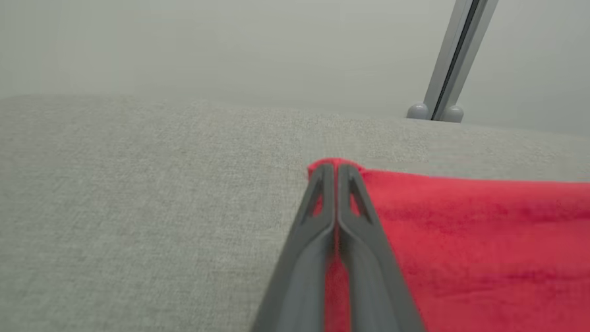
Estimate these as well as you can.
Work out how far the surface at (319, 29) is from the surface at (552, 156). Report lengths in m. ~0.406 metres
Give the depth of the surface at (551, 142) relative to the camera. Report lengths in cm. ~30.4 centimetres
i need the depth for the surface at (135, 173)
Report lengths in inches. ~9.7 inches
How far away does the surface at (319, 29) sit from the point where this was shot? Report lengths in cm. ~54.8 centimetres
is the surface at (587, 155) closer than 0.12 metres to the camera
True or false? False
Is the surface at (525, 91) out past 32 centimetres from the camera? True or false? True
